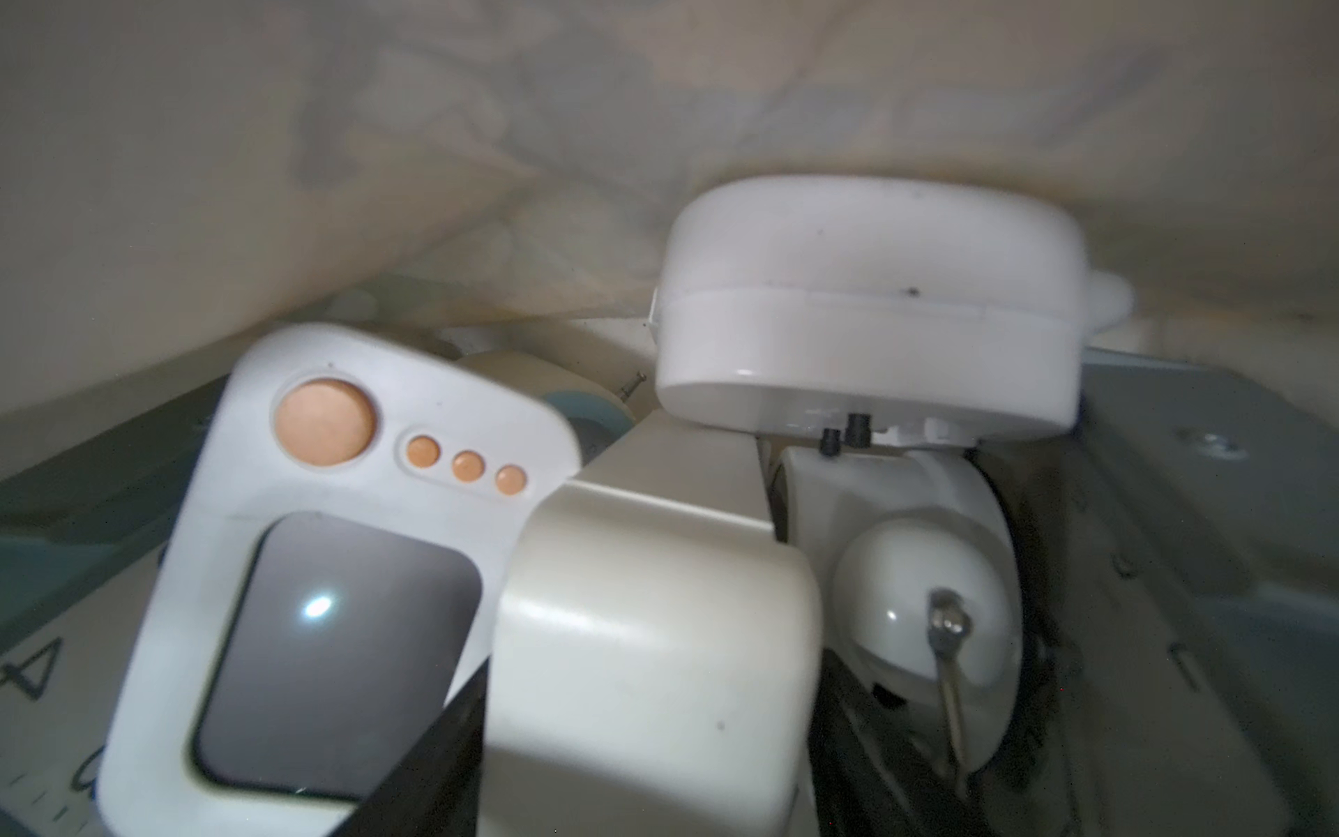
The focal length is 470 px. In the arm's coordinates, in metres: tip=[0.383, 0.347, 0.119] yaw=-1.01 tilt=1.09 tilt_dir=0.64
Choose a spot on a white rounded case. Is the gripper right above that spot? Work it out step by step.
White rounded case: pixel (869, 318)
Going straight down, the gripper lands at: (664, 682)
Error right in the image ≈ 0.039 m
Error up in the image ≈ 0.040 m
Image right, in the arm's axes = (cos(yaw), sin(yaw)) = (cos(-1.01), sin(-1.01)) = (0.532, -0.847)
Image up, in the arm's axes = (-sin(yaw), cos(yaw)) = (0.847, 0.532)
Move = error right · image right + error up · image up = 0.039 · (0.532, -0.847) + 0.040 · (0.847, 0.532) = (0.055, -0.012) m
New position = tip + move = (0.383, 0.347) + (0.055, -0.012) = (0.438, 0.335) m
Distance to move = √(0.055² + (-0.012)²) = 0.056 m
Lined up (within 0.02 m)? 0.056 ≥ 0.02, so no
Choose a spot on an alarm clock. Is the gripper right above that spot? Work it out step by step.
Alarm clock: pixel (325, 579)
Going straight down, the gripper lands at: (664, 682)
Error right in the image ≈ -0.060 m
Error up in the image ≈ 0.013 m
Image right, in the arm's axes = (cos(yaw), sin(yaw)) = (cos(-1.01), sin(-1.01)) = (0.532, -0.847)
Image up, in the arm's axes = (-sin(yaw), cos(yaw)) = (0.847, 0.532)
Move = error right · image right + error up · image up = -0.060 · (0.532, -0.847) + 0.013 · (0.847, 0.532) = (-0.021, 0.058) m
New position = tip + move = (0.383, 0.347) + (-0.021, 0.058) = (0.362, 0.405) m
Distance to move = √((-0.021)² + 0.058²) = 0.062 m
Lined up (within 0.02 m)? 0.062 ≥ 0.02, so no
